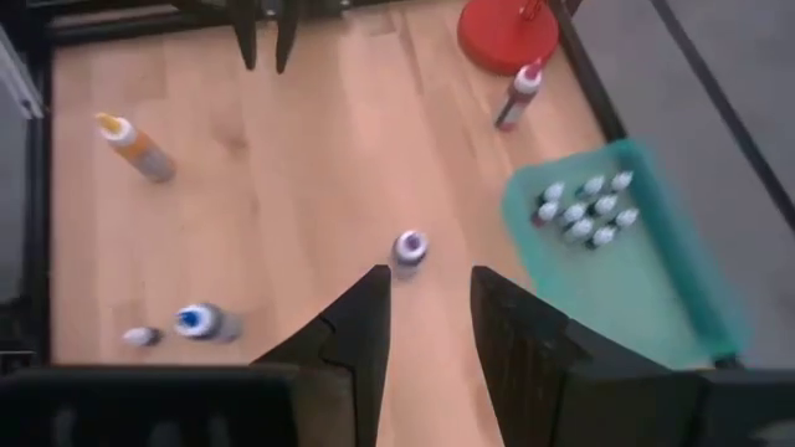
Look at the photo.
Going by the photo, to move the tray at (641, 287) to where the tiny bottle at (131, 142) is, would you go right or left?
left
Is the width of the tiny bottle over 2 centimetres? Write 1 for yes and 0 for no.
1
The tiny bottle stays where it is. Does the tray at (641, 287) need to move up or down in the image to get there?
up
